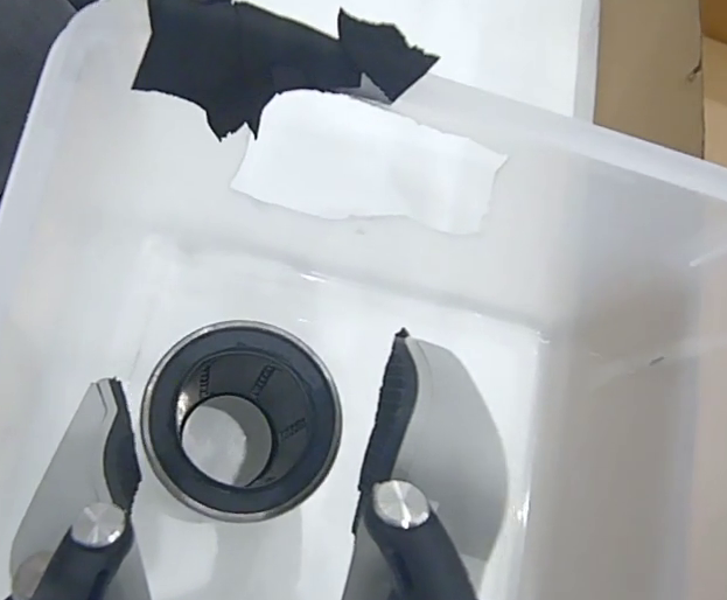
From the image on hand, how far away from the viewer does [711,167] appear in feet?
0.518

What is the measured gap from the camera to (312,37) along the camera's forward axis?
0.439ft

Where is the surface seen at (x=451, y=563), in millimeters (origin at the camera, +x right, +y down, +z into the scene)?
(13, 39, 80)

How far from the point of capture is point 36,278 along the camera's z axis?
11.8 centimetres

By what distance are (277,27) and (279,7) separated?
0.150 meters

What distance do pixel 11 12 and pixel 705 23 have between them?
1.291ft

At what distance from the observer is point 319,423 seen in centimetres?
13.7

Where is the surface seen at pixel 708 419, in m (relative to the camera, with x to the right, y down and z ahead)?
(0.095, 0.033, 0.164)

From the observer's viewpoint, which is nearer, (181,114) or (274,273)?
(181,114)

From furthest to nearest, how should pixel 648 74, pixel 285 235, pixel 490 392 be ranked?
pixel 648 74 > pixel 490 392 > pixel 285 235

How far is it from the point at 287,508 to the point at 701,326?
13.3 cm

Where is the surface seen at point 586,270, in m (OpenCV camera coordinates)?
(0.073, -0.009, 0.202)

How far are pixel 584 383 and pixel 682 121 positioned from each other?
9.8 cm

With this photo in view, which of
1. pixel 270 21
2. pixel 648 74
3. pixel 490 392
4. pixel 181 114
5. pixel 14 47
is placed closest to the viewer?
pixel 270 21

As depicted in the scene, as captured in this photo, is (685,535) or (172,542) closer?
(685,535)

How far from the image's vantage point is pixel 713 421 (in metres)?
0.161

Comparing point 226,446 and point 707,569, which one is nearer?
point 707,569

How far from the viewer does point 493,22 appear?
292 mm

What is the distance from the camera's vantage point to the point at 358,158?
0.163m

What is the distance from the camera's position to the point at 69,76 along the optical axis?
4.76 inches

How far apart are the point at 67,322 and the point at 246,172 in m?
0.087

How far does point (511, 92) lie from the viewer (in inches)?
11.07

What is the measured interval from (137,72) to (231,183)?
0.048 meters
